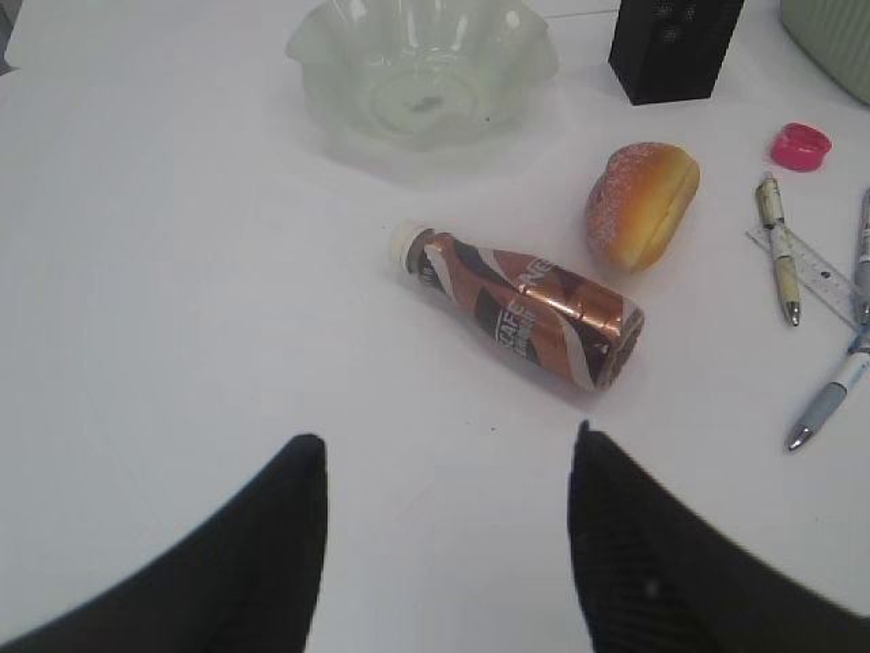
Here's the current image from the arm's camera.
**Question:** Please work out how wide the coffee at pixel [530, 305] is. Use cm. Digits only.
**Answer:** 5.4

**Question:** how far away is the coffee at pixel [530, 305] from the camera in this shot
Use cm. Digits only.
**Answer:** 38.1

**Question:** Length of the coffee at pixel [530, 305] (longest side) (cm)? Digits only.
**Answer:** 15.6

